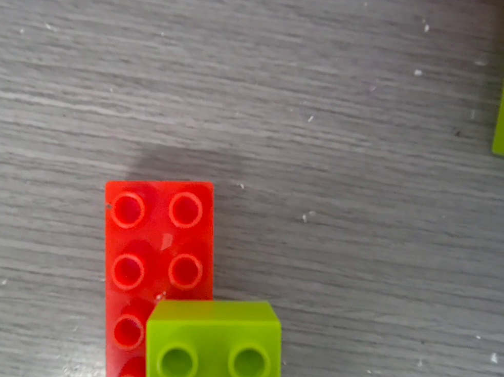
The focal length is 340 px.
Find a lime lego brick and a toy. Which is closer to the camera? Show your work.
Lime lego brick: pixel (215, 343), depth ≈ 7.5 cm
Toy: pixel (157, 215), depth ≈ 9.9 cm
Compare the depths: 7.5 < 9.9
Closer to the camera: lime lego brick
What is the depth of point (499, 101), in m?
0.117
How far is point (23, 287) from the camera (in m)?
0.117
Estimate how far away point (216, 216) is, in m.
0.117
